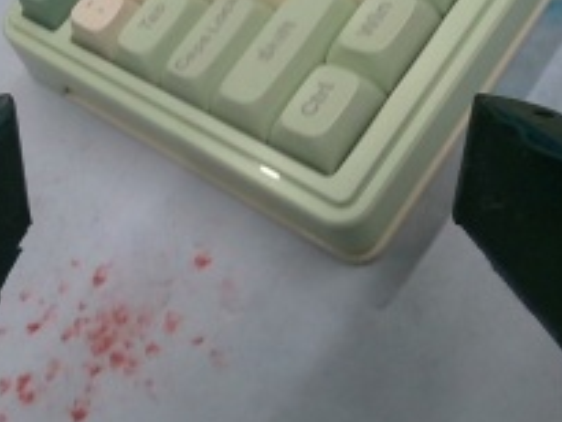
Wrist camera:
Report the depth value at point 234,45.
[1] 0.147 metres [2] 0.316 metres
1
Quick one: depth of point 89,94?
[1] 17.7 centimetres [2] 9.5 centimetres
1
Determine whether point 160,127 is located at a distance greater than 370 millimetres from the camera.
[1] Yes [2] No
2
